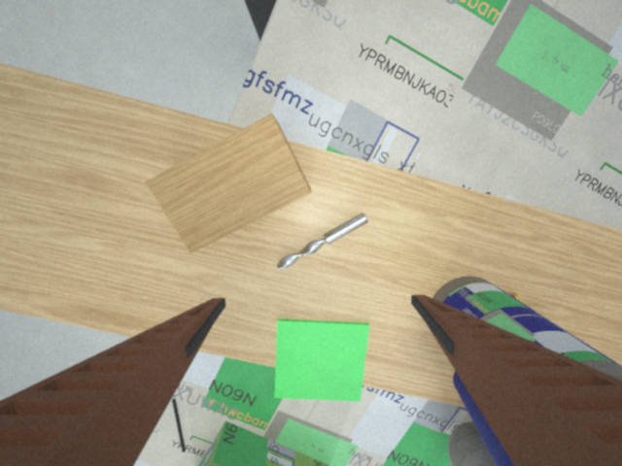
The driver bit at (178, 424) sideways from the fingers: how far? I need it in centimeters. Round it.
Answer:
Left 14cm.
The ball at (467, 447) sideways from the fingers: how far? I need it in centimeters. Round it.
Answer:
Right 14cm.
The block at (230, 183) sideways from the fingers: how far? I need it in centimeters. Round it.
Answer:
Left 6cm.
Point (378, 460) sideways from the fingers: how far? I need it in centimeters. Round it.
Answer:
Right 7cm.
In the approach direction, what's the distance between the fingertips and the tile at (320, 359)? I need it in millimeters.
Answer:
About 116mm.
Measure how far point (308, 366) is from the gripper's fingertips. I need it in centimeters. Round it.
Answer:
About 17cm.
